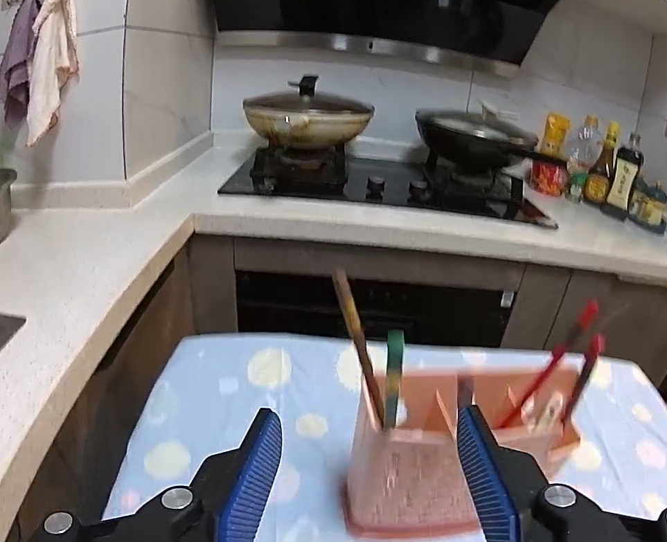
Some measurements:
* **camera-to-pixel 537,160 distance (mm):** 796
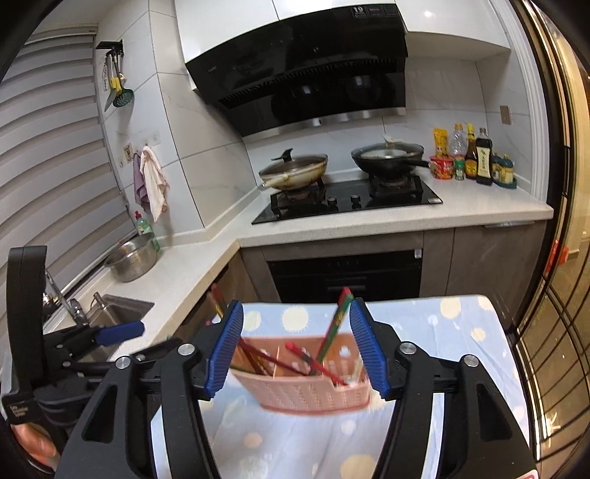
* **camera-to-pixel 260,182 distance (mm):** 1349
